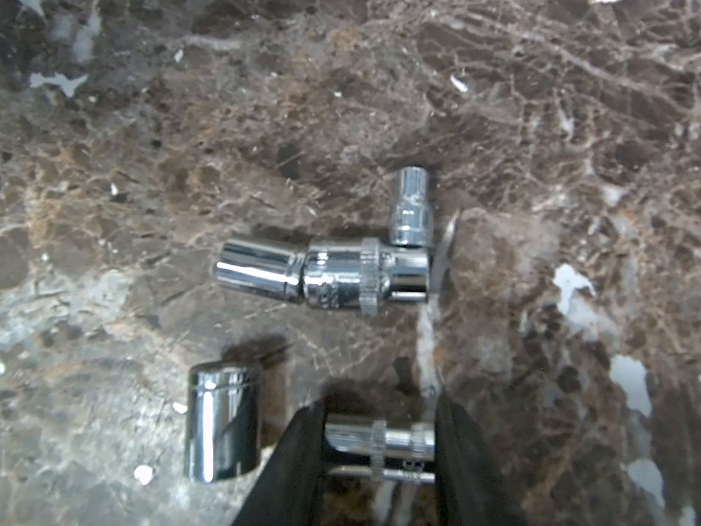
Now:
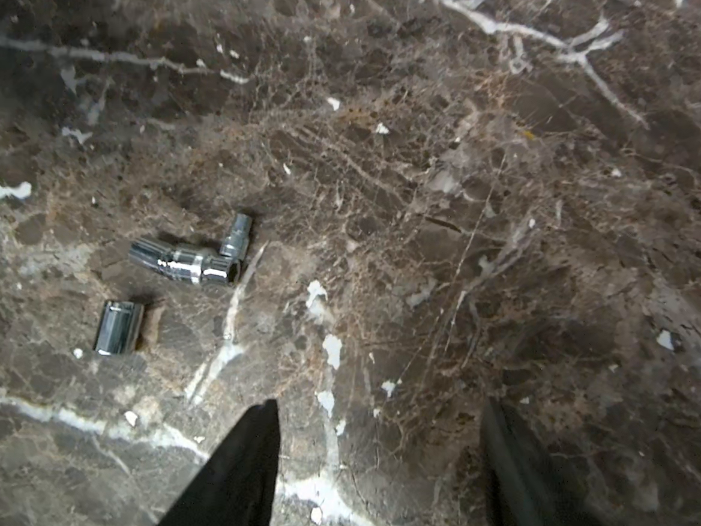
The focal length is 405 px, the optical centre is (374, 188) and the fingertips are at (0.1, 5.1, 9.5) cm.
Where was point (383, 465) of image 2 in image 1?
out of view
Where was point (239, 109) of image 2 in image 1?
out of view
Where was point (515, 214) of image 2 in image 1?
out of view
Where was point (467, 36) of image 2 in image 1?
out of view
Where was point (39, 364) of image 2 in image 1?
[69, 511]
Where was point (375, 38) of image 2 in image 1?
out of view
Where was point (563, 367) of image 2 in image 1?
out of view
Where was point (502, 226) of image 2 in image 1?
out of view
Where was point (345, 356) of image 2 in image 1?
[659, 390]
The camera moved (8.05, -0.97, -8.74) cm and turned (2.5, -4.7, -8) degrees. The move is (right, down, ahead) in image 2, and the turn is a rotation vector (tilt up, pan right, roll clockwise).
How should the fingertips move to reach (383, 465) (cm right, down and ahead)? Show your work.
Match in image 1: out of view, so can't triangulate
Estimated depth: about 16.4 cm
Right of the camera: about 0.4 cm
Down from the camera: about 10.5 cm
Offset = (right, down, depth) - fingertips = (0.4, 10.5, 16.4) - (0.1, 5.1, 9.5) = (0.3, 5.4, 6.9) cm
Between the fingers? no
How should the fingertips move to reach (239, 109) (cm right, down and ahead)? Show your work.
Match in image 1: out of view, so can't triangulate
Estimated depth: about 21.3 cm
Right of the camera: about -7.1 cm
Down from the camera: about -3.9 cm
Offset = (right, down, depth) - fingertips = (-7.1, -3.9, 21.3) - (0.1, 5.1, 9.5) = (-7.2, -9.0, 11.8) cm
Between the fingers? no
